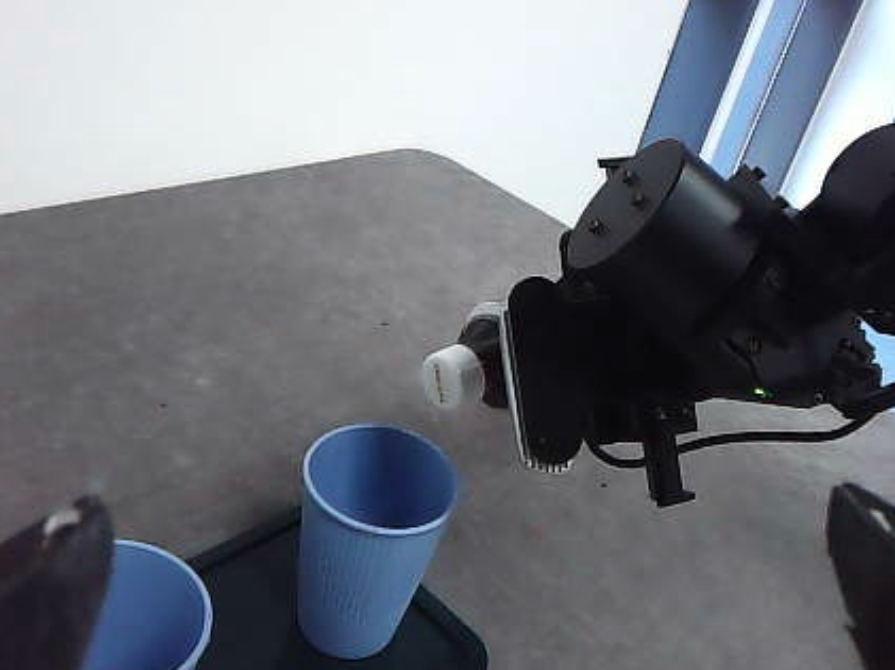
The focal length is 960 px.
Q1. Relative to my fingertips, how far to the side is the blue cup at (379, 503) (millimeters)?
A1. It comes to 55 mm to the left.

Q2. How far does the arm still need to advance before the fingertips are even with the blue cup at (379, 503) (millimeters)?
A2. Estimated 369 mm.

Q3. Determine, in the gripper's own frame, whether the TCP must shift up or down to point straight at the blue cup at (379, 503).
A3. It's down.

